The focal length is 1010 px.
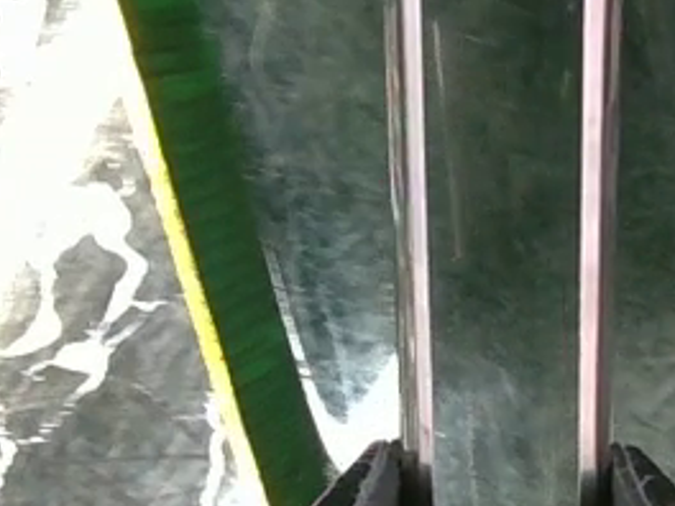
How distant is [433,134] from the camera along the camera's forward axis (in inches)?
7.49

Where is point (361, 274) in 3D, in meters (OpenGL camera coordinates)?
(0.005, -0.004, -0.198)

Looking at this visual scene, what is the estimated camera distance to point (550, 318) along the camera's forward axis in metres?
0.194

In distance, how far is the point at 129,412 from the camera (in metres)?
0.216

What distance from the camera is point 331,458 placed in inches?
8.15

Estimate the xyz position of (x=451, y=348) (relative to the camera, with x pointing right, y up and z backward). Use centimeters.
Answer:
(2.3, -1.9, -19.8)

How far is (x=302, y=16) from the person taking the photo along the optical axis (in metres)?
0.191

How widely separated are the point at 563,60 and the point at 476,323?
5.3cm

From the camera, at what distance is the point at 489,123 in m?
0.188

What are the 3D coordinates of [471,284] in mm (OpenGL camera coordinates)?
(26, -6, -195)

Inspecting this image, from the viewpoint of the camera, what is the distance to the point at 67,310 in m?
0.214

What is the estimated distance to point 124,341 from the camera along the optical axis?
0.699 feet

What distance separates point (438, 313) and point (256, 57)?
0.059 metres

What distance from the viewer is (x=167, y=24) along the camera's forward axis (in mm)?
186

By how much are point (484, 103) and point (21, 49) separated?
8.8cm

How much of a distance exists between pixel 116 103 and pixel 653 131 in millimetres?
102

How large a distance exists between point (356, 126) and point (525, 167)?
1.28 inches
